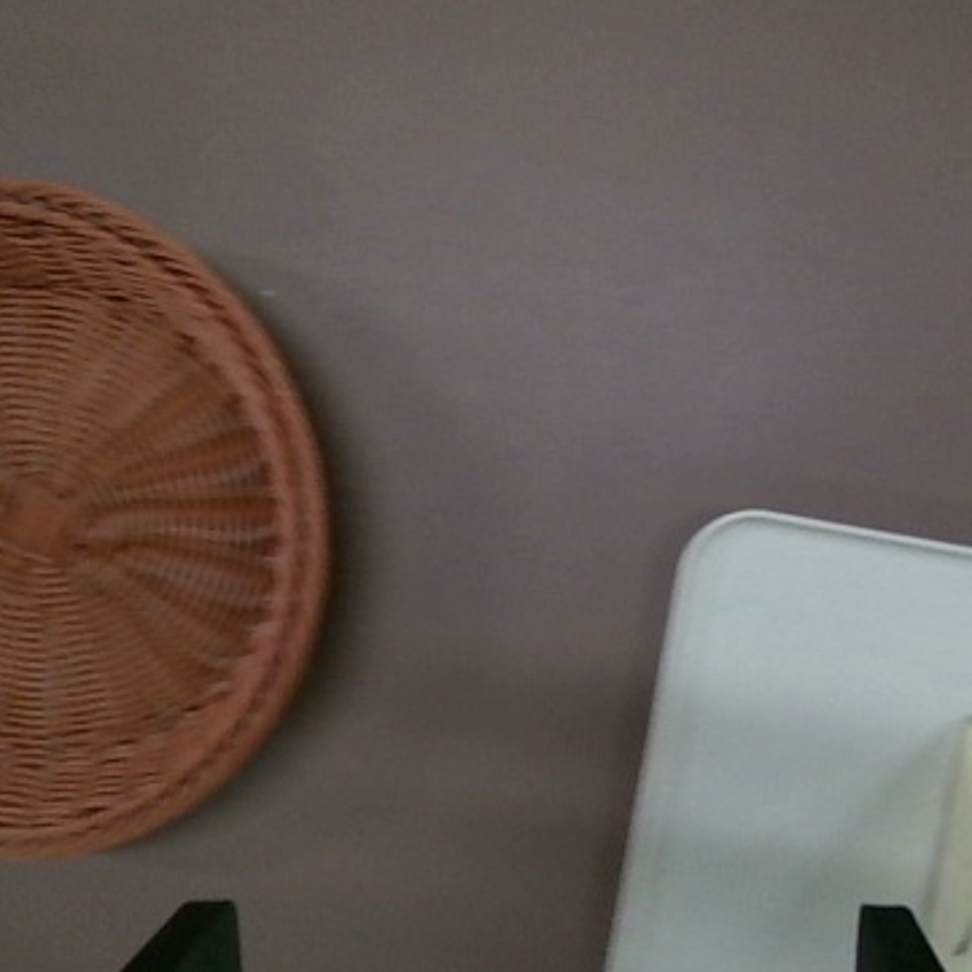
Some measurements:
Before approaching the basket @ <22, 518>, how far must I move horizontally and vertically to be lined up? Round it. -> left 27cm and up 3cm
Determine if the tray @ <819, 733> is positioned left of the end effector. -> no
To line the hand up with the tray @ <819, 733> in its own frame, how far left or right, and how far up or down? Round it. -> right 10cm and down 7cm
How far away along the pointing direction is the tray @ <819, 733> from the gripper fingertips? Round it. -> approximately 32cm
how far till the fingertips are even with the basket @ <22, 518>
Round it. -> approximately 33cm
